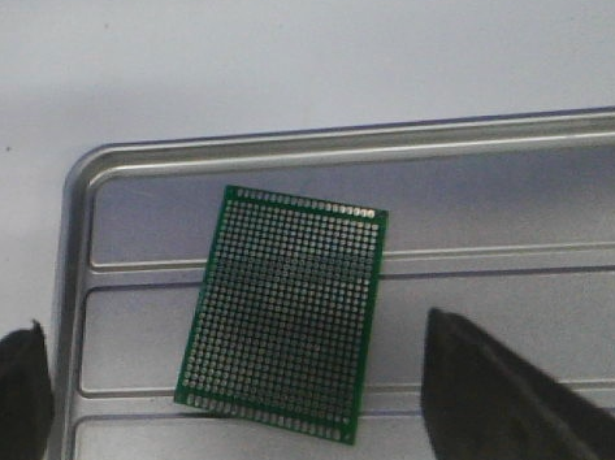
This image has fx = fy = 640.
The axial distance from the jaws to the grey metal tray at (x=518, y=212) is 11.2 cm.
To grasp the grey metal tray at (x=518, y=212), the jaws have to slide right.
